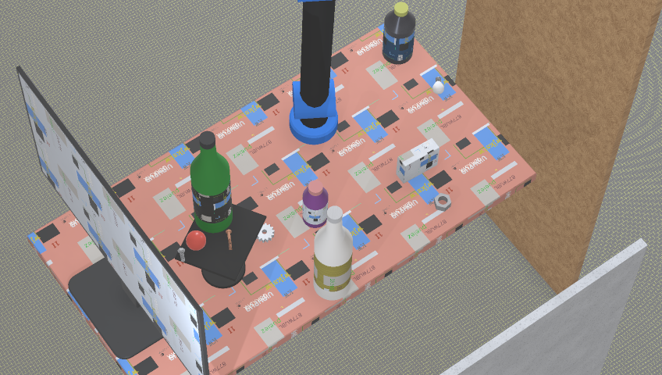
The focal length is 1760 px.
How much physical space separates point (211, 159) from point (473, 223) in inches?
60.28

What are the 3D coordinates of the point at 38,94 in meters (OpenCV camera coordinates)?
(-0.541, -0.173, 3.253)

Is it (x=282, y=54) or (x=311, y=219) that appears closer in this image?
(x=311, y=219)

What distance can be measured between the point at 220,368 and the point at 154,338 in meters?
0.15

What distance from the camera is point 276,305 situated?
3.58m

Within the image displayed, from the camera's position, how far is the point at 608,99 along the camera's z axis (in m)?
3.80

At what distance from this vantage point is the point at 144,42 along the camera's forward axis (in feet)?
16.30

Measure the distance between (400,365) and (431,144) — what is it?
3.165 ft

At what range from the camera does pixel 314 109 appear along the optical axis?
3675 mm

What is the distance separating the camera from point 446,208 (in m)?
3.69

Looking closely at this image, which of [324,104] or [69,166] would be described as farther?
[324,104]

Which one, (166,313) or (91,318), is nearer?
(166,313)

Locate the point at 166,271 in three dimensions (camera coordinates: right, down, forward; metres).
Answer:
(-0.288, 0.147, 3.085)

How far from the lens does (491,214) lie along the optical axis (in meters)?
4.69

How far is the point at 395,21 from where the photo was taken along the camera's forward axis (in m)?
3.77

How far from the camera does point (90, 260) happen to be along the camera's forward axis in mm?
3624

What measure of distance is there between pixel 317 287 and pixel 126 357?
16.13 inches
